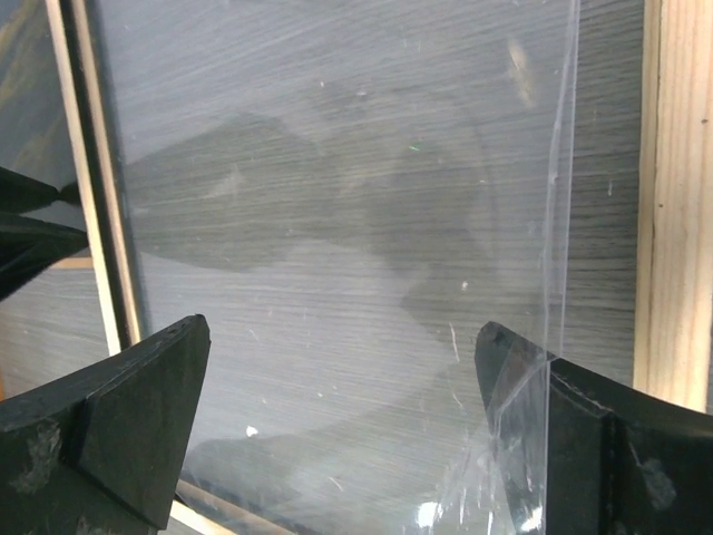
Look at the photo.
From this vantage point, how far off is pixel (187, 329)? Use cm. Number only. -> 13.4
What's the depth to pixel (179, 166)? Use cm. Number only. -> 27.8
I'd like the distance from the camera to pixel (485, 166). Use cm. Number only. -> 17.9
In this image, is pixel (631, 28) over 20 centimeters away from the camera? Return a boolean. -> False
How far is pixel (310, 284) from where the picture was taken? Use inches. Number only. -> 9.4
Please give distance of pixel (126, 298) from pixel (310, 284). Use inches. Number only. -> 6.5
